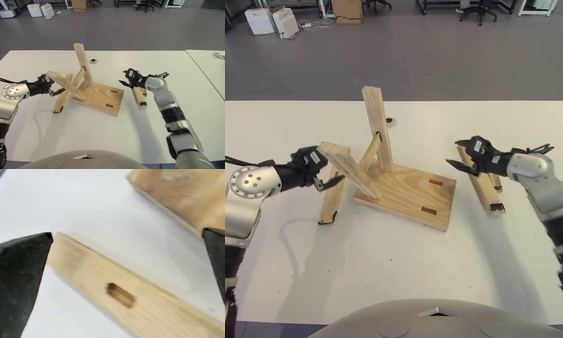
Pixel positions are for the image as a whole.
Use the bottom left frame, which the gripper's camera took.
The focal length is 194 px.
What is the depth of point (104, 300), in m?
0.177
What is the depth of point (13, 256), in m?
0.067
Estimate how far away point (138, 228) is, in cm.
20.8
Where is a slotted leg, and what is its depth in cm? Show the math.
Pixel: (148, 311)
Edges: (137, 337), (163, 290)
Apparent span = sqrt((163 - 137)^2 + (337 - 290)^2) = 54 px
True span ≈ 4.1 cm
Depth = focal length * true span / apparent span = 194 * 4.1 / 54 = 14.7 cm
